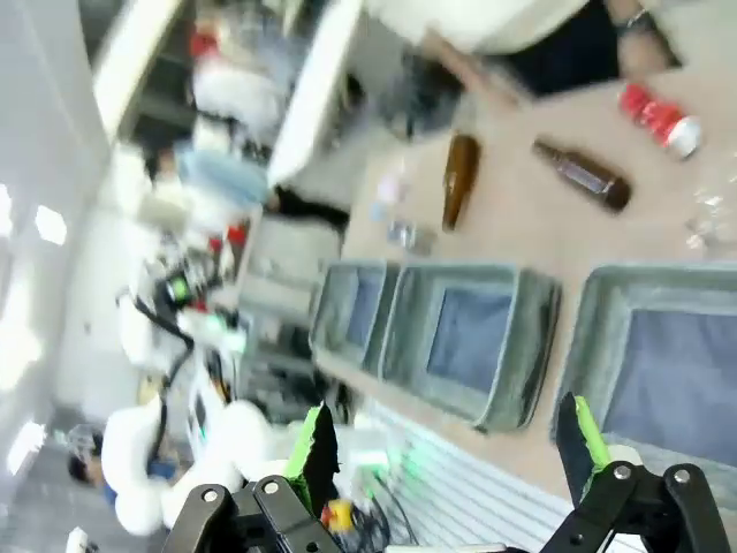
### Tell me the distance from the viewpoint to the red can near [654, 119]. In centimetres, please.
40.2 cm

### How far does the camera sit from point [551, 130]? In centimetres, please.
61.3 cm

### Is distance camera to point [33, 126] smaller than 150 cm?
no

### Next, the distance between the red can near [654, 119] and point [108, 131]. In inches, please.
228.1 in

